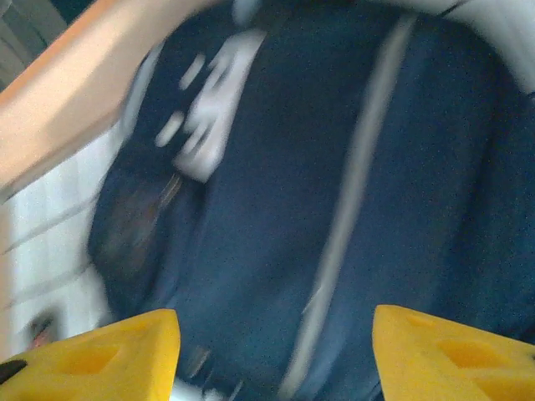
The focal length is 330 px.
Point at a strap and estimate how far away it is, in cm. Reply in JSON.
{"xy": [354, 177], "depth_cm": 21.7}
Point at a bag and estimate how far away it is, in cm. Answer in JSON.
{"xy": [221, 195], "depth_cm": 25.4}
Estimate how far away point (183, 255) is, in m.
0.27
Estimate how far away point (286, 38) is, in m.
0.26
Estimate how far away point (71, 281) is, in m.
0.50
